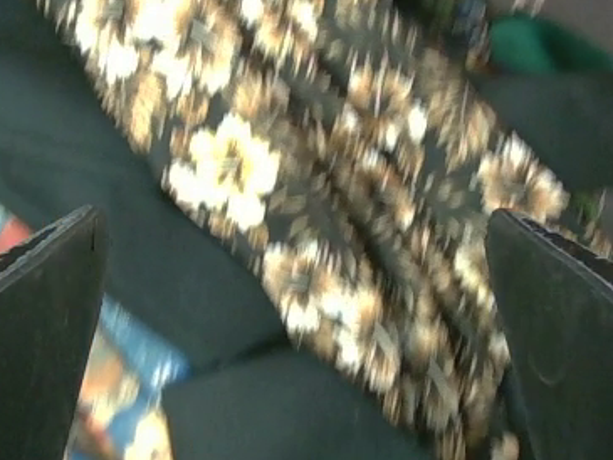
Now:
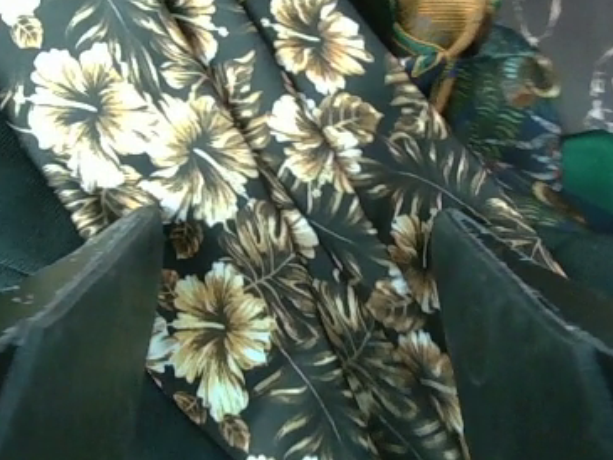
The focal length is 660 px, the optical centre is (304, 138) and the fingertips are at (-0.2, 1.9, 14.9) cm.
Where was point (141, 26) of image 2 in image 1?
out of view
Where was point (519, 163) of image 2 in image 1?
[457, 43]
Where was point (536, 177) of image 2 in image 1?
[469, 51]
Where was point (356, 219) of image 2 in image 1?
[314, 77]
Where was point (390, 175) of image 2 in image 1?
[340, 40]
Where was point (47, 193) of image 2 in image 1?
[87, 89]
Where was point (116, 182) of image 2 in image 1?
[132, 69]
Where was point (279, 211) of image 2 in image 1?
[261, 73]
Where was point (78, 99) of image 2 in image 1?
[110, 9]
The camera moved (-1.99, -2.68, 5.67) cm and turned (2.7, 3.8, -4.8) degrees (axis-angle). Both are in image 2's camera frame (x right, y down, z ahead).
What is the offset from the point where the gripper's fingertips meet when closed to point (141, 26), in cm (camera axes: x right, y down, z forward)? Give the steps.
Match in image 1: out of view, so can't triangulate
Depth ≈ 13.2 cm
Right of the camera = (x − centre x) × depth ÷ focal length = (141 − 304) × 13.2 ÷ 660 = -3.3 cm
Down from the camera = (y − centre y) × depth ÷ focal length = (26 − 138) × 13.2 ÷ 660 = -2.2 cm
From the fingertips = (right, down, depth) − fingertips = (-3.3, -2.2, 13.2) − (-0.2, 1.9, 14.9) = (-3.1, -4.1, -1.7) cm
Between the fingers? no
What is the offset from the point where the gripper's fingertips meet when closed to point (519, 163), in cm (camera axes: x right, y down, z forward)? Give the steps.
Match in image 1: (457, 43)
Lens distortion: small
With the camera's turn undone = (457, 43) rotated by (-2.7, -3.8, 4.8) degrees = (417, 87)
Parallax in x = 417 − 519 = -102 px
Pixels from centre = 417 − 304 = 113 px
Depth = (focal length × move right − pixels from centre × move ahead) ÷ parallax = (660 × (-1.99) − 113 × 5.67) ÷ (-102) = (-1313.4 − 640.71) ÷ (-102) = -1954.11 ÷ (-102) = 19.2 cm
Right of the camera = (x − centre x) × depth ÷ focal length = (519 − 304) × 19.2 ÷ 660 = 6.3 cm
Down from the camera = (y − centre y) × depth ÷ focal length = (163 − 138) × 19.2 ÷ 660 = 0.7 cm
From the fingertips = (right, down, depth) − fingertips = (6.3, 0.7, 19.2) − (-0.2, 1.9, 14.9) = (6.5, -1.2, 4.3) cm
Between the fingers? no
